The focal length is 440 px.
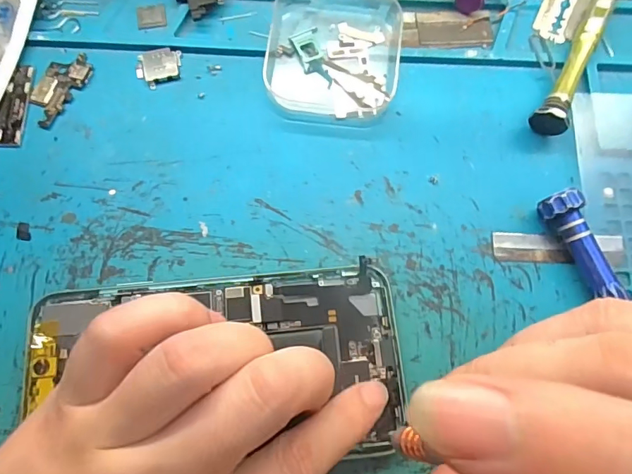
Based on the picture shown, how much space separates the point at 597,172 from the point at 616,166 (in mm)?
10

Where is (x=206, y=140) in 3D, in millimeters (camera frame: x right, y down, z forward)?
(-53, -47, 212)

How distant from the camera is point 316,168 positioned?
0.209 metres

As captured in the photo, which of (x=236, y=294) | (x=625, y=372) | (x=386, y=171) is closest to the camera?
(x=625, y=372)

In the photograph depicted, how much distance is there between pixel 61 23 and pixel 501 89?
0.228 meters

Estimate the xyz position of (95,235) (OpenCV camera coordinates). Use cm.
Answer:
(-9.9, -0.1, 19.6)

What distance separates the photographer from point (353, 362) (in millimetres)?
181

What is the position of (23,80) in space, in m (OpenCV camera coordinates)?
(-0.143, -0.077, 0.211)

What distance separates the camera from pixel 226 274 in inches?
7.62

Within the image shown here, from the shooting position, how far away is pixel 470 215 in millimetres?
206

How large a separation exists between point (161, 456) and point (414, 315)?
0.377ft

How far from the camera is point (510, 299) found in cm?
19.5

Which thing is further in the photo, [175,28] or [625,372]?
[175,28]

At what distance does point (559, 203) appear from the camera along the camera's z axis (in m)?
0.191

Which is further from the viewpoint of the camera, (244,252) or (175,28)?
(175,28)

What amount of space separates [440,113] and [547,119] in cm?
4.7

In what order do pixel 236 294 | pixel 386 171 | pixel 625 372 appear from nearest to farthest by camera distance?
pixel 625 372, pixel 236 294, pixel 386 171

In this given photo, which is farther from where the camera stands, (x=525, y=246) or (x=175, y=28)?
(x=175, y=28)

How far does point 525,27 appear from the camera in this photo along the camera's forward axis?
23.2 centimetres

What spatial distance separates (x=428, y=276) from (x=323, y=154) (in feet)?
0.245

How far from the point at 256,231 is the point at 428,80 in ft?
0.383

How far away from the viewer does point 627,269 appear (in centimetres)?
20.0

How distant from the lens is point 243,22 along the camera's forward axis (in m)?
0.232
